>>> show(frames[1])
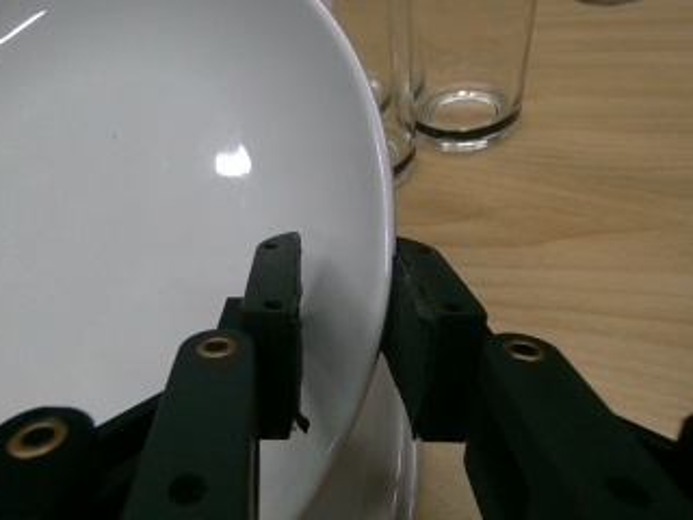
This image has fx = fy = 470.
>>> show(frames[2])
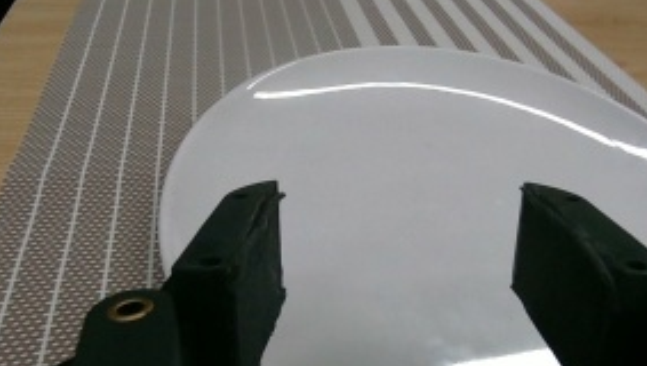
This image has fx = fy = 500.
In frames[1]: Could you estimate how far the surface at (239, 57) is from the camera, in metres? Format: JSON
{"result_m": 0.133}

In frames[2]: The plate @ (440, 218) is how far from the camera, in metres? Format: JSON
{"result_m": 0.174}

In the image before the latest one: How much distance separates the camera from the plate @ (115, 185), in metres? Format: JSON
{"result_m": 0.156}

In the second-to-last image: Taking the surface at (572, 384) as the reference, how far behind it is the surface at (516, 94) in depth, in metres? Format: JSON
{"result_m": 0.166}

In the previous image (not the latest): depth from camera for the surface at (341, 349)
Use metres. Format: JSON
{"result_m": 0.094}

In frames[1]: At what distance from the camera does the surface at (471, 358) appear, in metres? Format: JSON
{"result_m": 0.077}

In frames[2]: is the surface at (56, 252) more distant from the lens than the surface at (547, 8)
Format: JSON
{"result": false}

